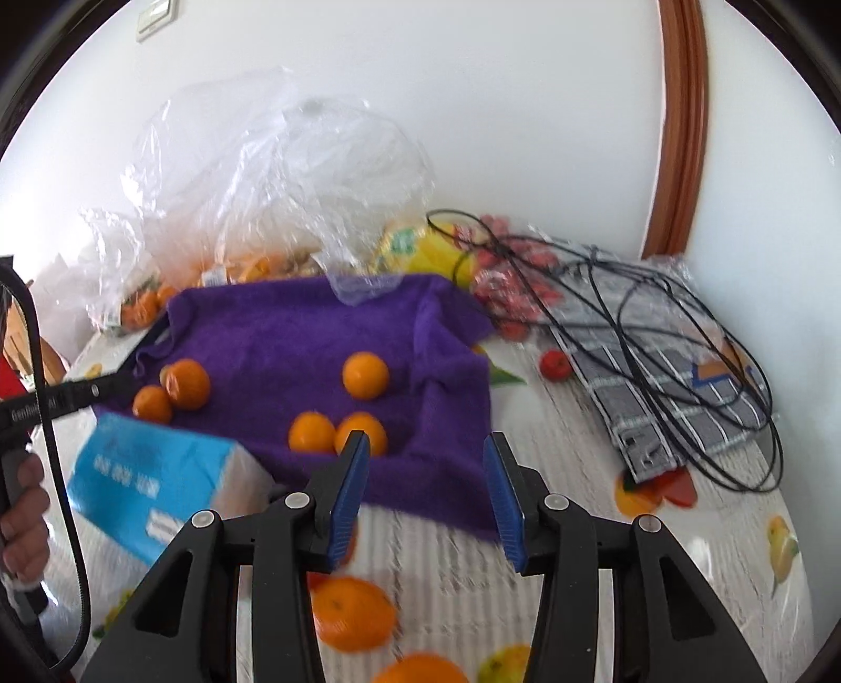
Length of the straight line joining the red fruit at (556, 366) and the orange at (363, 373) in centimeters?
Answer: About 15 cm, straight-line.
Before I do anything, I need to know how wide the orange at (363, 373) is. Report lengths in centimeters.
Answer: Probably around 3 cm.
